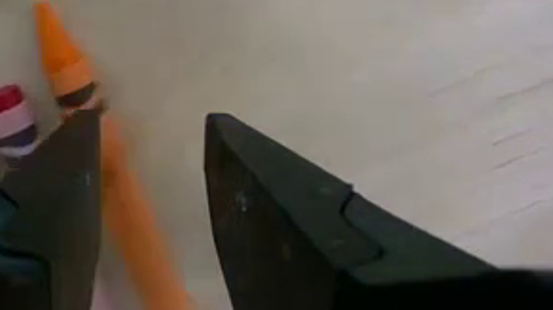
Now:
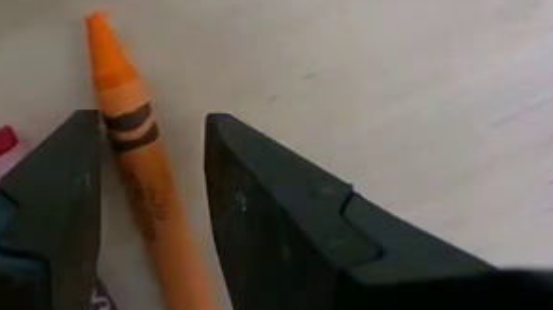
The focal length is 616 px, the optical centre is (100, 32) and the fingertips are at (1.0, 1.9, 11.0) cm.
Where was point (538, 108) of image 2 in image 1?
[483, 75]
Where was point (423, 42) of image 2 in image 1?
[373, 16]
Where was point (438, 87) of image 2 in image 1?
[386, 58]
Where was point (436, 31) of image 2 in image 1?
[386, 5]
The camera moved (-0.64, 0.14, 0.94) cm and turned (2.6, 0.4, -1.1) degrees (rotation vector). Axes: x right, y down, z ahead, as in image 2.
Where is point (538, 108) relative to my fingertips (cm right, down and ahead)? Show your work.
In image 1: (483, 75)
Lens distortion: small
Corrected for the turn = (483, 75) rotated by (-2.6, -0.4, 1.1) degrees = (478, 110)
Parallax in x = 478 - 538 = -60 px
Pixels from centre = 478 - 100 = 378 px
Depth = (focal length × move right - pixels from centre × move ahead) / parallax = (616 × (-0.64) - 378 × 0.94) / (-60) = (-394.24 - 355.32) / (-60) = -749.56 / (-60) = 12.5 cm
Right of the camera = (x - centre x) × depth / focal length = (538 - 100) × 12.5 / 616 = 8.9 cm
Down from the camera = (y - centre y) × depth / focal length = (108 - 32) × 12.5 / 616 = 1.5 cm
Offset = (right, down, depth) - fingertips = (8.9, 1.5, 12.5) - (1.0, 1.9, 11.0) = (7.9, -0.4, 1.5) cm
Would the fingertips close on that exact spot? no
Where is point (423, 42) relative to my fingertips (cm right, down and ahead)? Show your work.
In image 1: (373, 16)
Lens distortion: small
Corrected for the turn = (373, 16) rotated by (-2.6, -0.4, 1.1) degrees = (368, 49)
Parallax in x = 368 - 423 = -55 px
Pixels from centre = 368 - 100 = 268 px
Depth = (focal length × move right - pixels from centre × move ahead) / parallax = (616 × (-0.64) - 268 × 0.94) / (-55) = (-394.24 - 251.92) / (-55) = -646.16 / (-55) = 11.7 cm
Right of the camera = (x - centre x) × depth / focal length = (423 - 100) × 11.7 / 616 = 6.1 cm
Down from the camera = (y - centre y) × depth / focal length = (42 - 32) × 11.7 / 616 = 0.2 cm
Offset = (right, down, depth) - fingertips = (6.1, 0.2, 11.7) - (1.0, 1.9, 11.0) = (5.1, -1.7, 0.7) cm
Would the fingertips close on that exact spot? no
